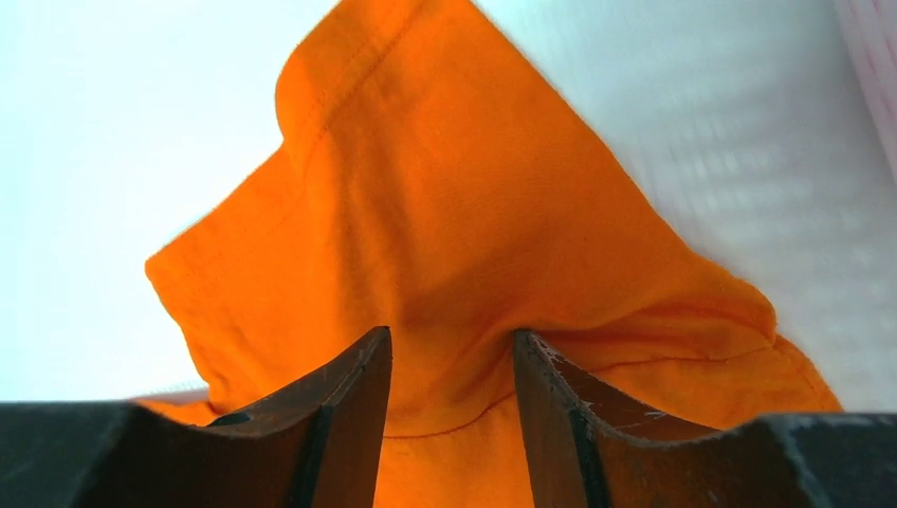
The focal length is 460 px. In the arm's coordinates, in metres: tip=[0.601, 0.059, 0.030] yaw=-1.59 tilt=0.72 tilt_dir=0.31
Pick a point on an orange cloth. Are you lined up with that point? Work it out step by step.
Orange cloth: at (443, 217)
Where the gripper would land if it went straight down: (456, 336)
Offset right in the picture ≈ -0.003 m
Offset up in the picture ≈ 0.040 m
Picture right, in the arm's axes = (cos(yaw), sin(yaw)) = (cos(-1.59), sin(-1.59)) = (-0.019, -1.000)
Picture up, in the arm's axes = (-sin(yaw), cos(yaw)) = (1.000, -0.019)
Move = offset right · picture right + offset up · picture up = -0.003 · (-0.019, -1.000) + 0.040 · (1.000, -0.019) = (0.040, 0.002) m
Target = tip + move = (0.601, 0.059) + (0.040, 0.002) = (0.641, 0.061) m
Distance to move = √(0.040² + 0.002²) = 0.040 m
Lined up (within 0.02 m)? 0.040 ≥ 0.02, so no
